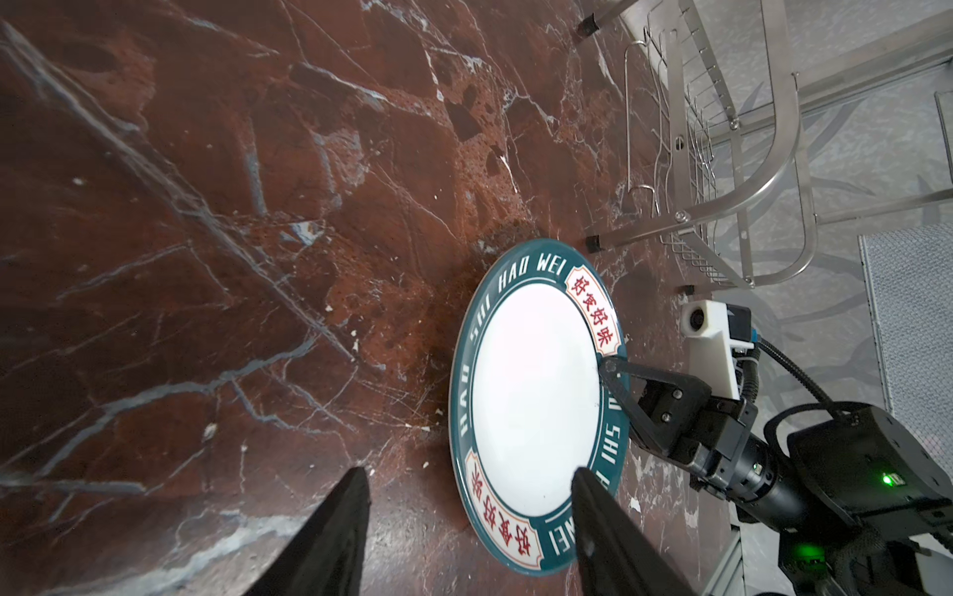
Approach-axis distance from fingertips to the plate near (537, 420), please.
About 11.3 cm
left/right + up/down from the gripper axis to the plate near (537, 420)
Right by 4.5 cm; down by 9.4 cm
